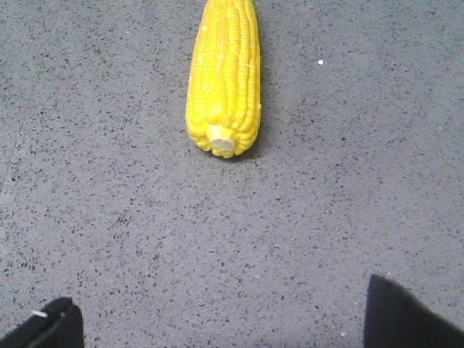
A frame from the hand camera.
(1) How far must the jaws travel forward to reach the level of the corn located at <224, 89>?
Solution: For the fingertips to be even with the corn located at <224, 89>, the arm must advance 19.8 centimeters.
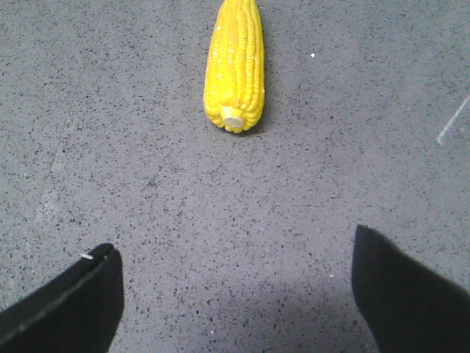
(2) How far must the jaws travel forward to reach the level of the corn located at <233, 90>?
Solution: For the fingertips to be even with the corn located at <233, 90>, the arm must advance 19.0 centimeters.
